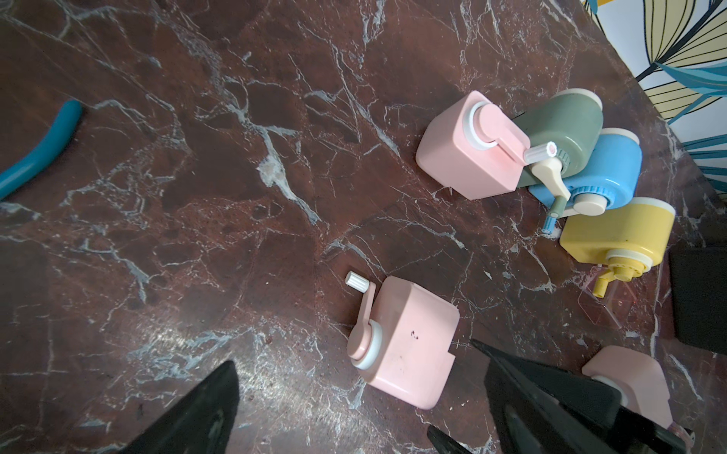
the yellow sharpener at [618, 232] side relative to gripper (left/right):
right
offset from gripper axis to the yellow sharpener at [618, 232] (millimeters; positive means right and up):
[278, -43]
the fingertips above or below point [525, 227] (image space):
below
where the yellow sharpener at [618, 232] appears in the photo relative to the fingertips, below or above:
above
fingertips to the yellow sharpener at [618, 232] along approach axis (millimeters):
181
